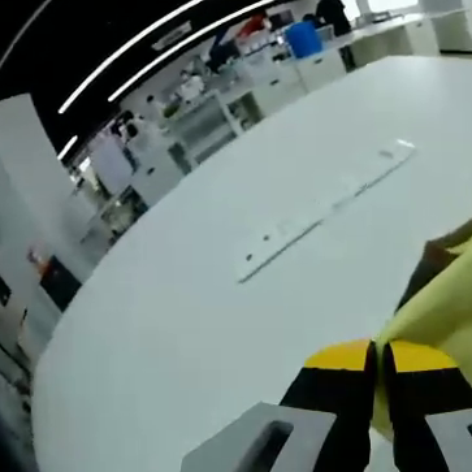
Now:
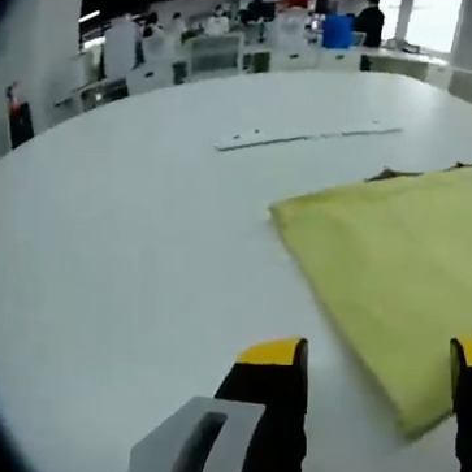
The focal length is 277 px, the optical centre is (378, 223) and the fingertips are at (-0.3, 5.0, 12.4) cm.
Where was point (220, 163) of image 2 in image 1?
[248, 295]
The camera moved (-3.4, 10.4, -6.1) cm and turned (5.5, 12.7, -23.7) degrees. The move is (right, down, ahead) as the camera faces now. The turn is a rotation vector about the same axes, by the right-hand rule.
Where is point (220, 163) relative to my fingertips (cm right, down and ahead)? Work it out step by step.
In image 1: (248, 295)
Lens distortion: too large to triangulate
Depth ~ 27.8 cm
Right of the camera ~ -18.4 cm
Down from the camera ~ -7.0 cm
From the fingertips = (right, down, depth) - fingertips = (-18.4, -7.0, 27.8) - (-0.3, 5.0, 12.4) = (-18.1, -12.0, 15.4) cm
Would closing now pinch that exact spot? no
